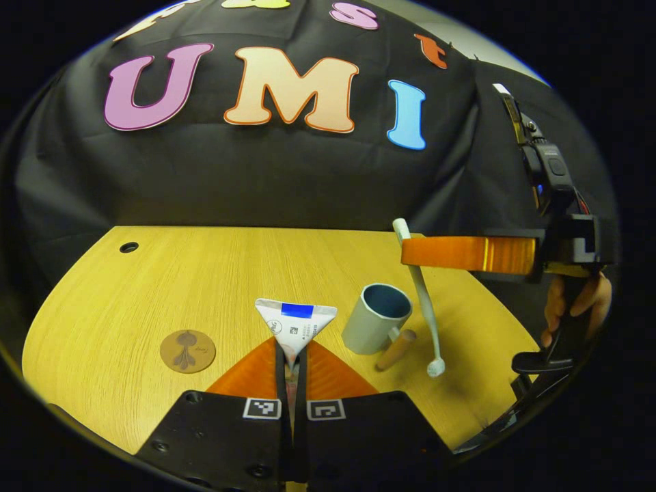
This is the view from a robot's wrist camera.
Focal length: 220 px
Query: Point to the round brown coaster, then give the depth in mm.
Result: (188,350), 223mm
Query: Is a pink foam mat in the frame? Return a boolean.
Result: False
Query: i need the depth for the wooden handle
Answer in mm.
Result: 229mm.
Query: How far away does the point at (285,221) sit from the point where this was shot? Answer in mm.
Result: 646mm.
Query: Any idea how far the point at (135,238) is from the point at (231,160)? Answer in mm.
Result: 362mm.
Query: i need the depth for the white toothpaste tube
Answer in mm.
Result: 129mm.
